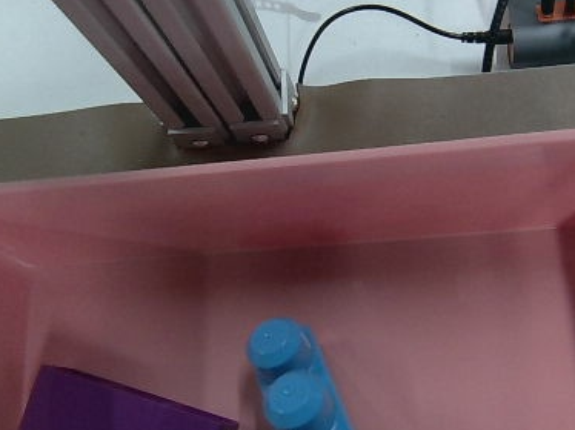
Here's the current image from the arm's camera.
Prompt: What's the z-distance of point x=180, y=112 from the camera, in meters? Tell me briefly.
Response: Depth: 0.361 meters.

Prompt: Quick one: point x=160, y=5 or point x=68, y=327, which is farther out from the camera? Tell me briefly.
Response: Point x=68, y=327 is further away.

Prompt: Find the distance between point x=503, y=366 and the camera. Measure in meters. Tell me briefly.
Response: Depth: 0.332 meters.

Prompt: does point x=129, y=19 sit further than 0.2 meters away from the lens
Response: yes

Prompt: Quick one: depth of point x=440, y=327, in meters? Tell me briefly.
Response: Looks like 0.342 meters.

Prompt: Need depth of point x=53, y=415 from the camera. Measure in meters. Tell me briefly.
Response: 0.336 meters.

